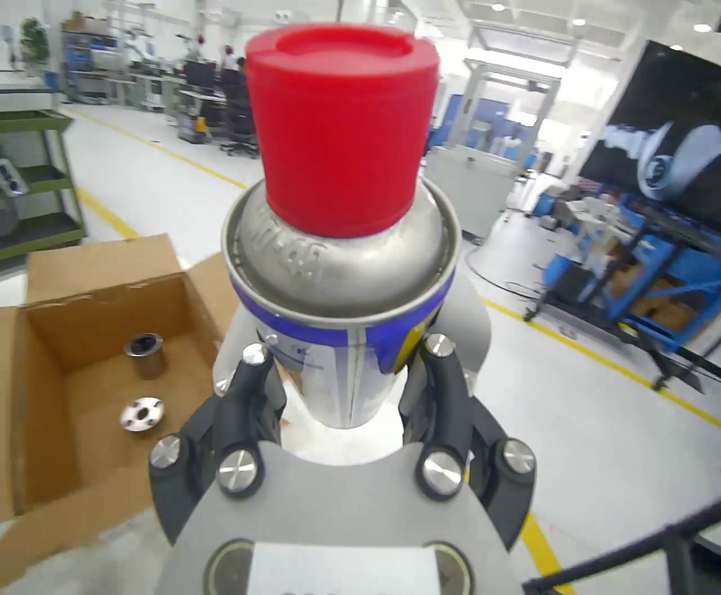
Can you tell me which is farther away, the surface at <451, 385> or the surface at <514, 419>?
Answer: the surface at <514, 419>
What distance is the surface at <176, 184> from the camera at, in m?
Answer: 2.783 metres
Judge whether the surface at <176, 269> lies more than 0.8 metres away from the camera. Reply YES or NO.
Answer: NO
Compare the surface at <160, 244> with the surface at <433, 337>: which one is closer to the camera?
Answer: the surface at <433, 337>
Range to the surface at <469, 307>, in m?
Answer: 0.096 metres
